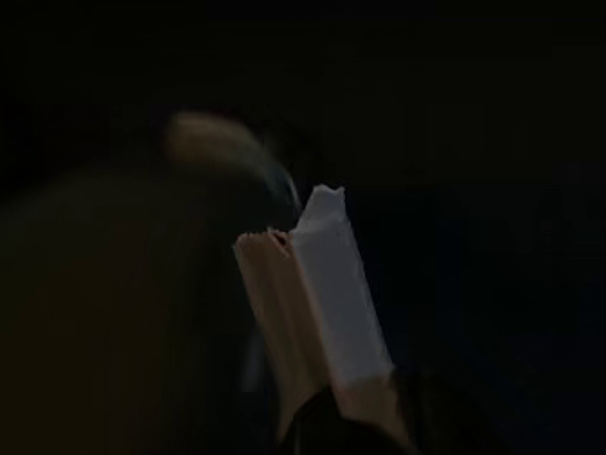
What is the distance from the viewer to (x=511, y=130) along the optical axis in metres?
0.548

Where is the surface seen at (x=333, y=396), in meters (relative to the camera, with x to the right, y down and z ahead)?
(0.004, 0.021, 0.089)

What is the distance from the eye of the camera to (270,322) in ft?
0.318

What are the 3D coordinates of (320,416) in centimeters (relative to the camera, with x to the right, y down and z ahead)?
(0.2, 2.2, 8.5)

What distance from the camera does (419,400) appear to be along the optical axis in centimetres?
8.6

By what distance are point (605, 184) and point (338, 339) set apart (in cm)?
50.1

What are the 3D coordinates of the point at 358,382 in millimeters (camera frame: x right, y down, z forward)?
(7, 19, 90)

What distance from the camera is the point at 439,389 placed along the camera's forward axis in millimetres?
89

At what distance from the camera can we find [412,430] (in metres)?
0.085

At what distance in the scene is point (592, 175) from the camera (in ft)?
1.777

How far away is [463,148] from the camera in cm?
55.6

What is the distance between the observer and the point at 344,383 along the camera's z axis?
0.295 ft

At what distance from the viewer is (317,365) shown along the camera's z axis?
3.63 inches
